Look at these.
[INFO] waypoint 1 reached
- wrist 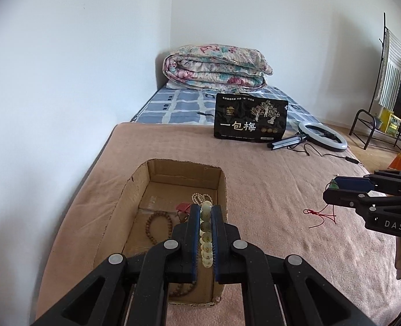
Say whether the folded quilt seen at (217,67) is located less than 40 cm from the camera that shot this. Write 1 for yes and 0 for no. 0
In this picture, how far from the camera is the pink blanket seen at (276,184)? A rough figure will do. It's roughly 41 cm from the lens.
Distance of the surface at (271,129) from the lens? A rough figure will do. Depth: 53 cm.
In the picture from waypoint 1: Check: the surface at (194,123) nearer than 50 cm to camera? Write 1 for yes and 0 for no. 0
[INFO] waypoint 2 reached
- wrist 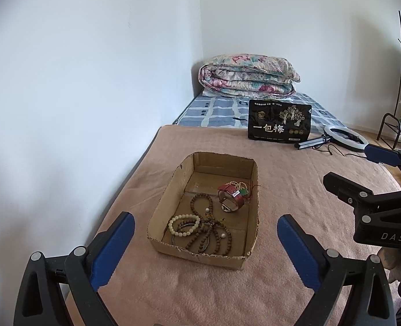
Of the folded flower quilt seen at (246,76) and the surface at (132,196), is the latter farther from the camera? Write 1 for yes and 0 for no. 0
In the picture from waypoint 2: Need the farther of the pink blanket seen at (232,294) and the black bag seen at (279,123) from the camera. The black bag sits farther back.
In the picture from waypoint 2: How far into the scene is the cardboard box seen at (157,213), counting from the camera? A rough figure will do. Somewhere near 31 cm.
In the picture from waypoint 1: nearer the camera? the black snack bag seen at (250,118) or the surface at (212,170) The surface at (212,170) is closer.
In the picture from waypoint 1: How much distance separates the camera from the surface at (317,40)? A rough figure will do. About 119 cm.
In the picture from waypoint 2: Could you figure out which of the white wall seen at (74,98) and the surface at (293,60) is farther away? The surface at (293,60) is further away.
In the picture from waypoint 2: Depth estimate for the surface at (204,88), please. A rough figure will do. 124 cm.
